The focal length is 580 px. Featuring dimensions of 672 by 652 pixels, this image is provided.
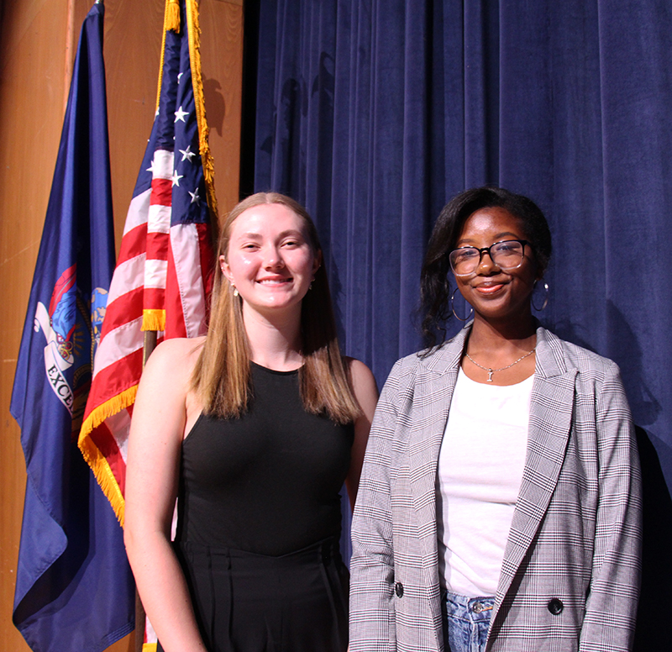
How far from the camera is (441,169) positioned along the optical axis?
74.7 inches

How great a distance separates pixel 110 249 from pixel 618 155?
1685 millimetres

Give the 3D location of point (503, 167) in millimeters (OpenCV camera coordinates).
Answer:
(449, -424, 1545)

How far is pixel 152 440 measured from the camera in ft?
4.07

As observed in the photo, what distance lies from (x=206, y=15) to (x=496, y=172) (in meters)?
1.83

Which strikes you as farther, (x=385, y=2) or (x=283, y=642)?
(x=385, y=2)

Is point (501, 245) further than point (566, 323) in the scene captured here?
No

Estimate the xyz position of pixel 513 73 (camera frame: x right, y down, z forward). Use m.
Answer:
(0.48, -0.68, 1.54)

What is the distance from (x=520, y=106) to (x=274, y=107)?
1.62m

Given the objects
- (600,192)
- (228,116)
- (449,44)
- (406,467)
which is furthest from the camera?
(228,116)

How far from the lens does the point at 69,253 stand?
2098mm

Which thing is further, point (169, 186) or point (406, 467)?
point (169, 186)

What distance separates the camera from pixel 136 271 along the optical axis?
2.04m

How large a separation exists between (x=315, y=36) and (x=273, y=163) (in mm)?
582

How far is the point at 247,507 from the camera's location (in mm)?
1237

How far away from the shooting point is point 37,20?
2.93 meters

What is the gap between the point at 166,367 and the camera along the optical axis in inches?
51.7

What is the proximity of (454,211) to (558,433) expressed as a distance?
1.64ft

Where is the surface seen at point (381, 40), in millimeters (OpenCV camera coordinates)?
(162, -1011, 2043)

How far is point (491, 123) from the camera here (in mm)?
1713

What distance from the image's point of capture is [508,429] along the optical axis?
42.2 inches

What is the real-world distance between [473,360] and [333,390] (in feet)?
1.10

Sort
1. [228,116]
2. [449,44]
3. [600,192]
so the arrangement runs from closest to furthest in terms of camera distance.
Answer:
[600,192]
[449,44]
[228,116]
